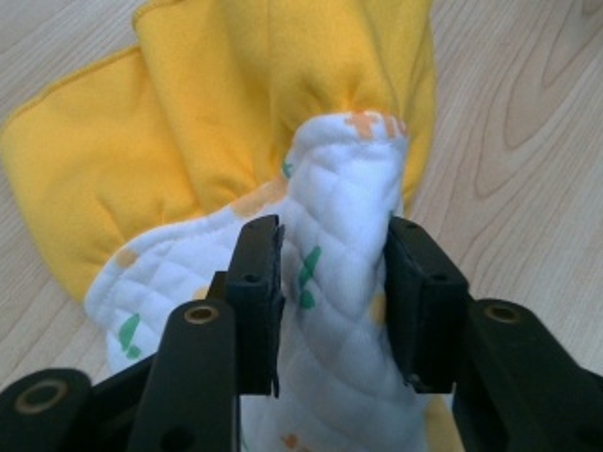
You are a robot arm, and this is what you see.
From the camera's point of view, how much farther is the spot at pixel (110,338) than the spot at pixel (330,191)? About 44 mm.
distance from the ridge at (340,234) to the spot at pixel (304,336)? About 24 mm.
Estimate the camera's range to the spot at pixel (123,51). About 175 mm.
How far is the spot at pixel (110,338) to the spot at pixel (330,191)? About 97 mm.
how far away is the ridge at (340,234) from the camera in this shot About 91 mm.
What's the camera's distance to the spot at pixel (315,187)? About 96 mm.
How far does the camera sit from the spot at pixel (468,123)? About 185 mm.
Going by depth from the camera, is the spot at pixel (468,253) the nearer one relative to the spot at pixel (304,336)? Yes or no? No.
